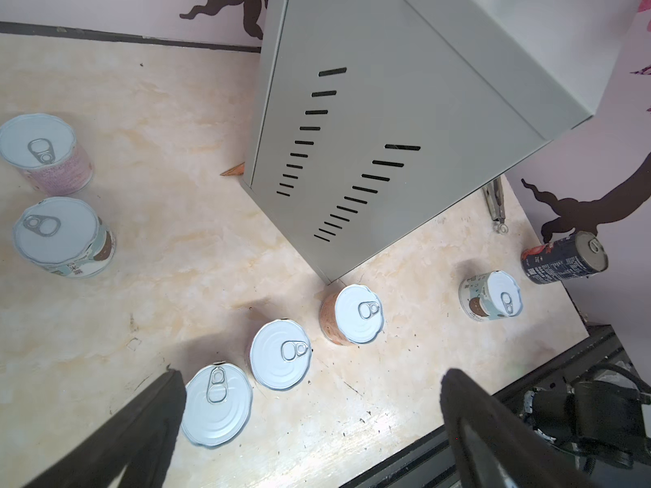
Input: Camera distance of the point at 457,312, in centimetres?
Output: 51.3
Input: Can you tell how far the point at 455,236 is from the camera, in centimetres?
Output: 57.4
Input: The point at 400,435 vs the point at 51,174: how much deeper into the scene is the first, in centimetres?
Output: 10.2
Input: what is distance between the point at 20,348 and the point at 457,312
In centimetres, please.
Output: 61.4
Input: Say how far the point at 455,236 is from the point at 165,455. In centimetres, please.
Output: 58.6
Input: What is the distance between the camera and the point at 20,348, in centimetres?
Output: 28.5
